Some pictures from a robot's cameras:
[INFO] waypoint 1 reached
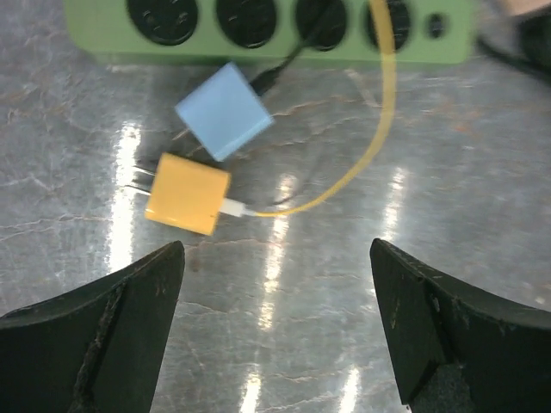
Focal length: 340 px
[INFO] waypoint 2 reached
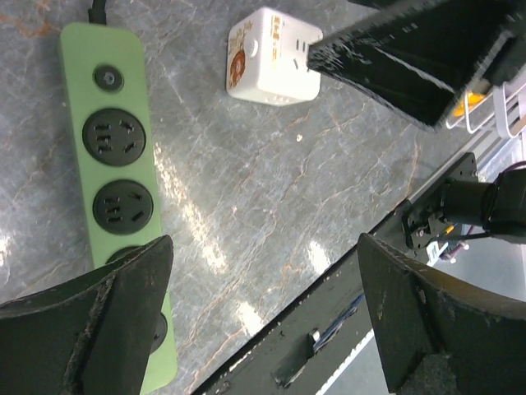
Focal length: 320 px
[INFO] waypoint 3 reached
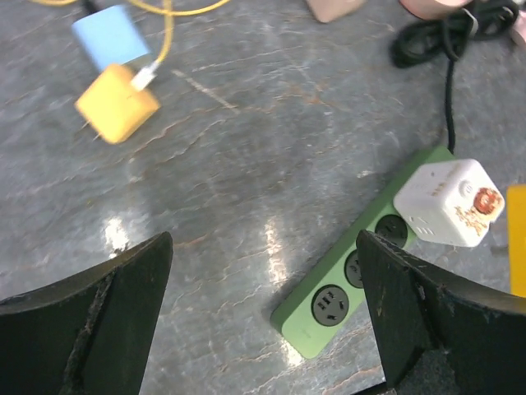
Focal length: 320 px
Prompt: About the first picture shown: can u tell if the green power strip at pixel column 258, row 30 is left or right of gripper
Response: Hmm, left.

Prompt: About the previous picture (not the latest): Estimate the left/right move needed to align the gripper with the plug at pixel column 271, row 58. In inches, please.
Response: Maybe 0.2 in right.

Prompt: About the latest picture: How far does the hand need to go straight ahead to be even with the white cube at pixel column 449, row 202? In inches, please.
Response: Estimated 3.0 in.

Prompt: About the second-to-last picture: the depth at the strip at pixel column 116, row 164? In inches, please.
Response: Approximately 8.0 in.

